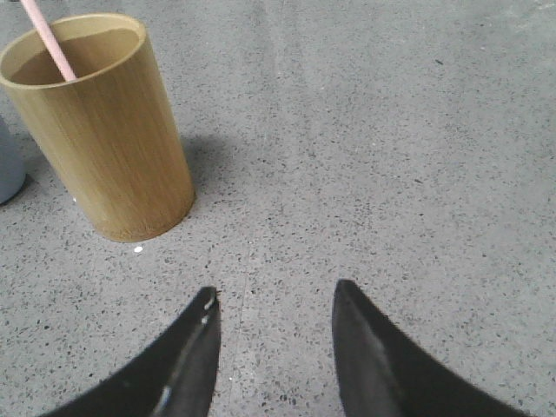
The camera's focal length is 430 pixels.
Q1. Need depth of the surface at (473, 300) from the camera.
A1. 25.7 cm

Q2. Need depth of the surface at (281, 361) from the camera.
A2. 24.0 cm

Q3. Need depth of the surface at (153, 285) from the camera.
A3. 27.8 cm

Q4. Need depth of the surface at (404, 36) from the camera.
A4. 47.3 cm

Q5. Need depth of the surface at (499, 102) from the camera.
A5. 38.3 cm

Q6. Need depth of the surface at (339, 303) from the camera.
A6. 10.2 cm

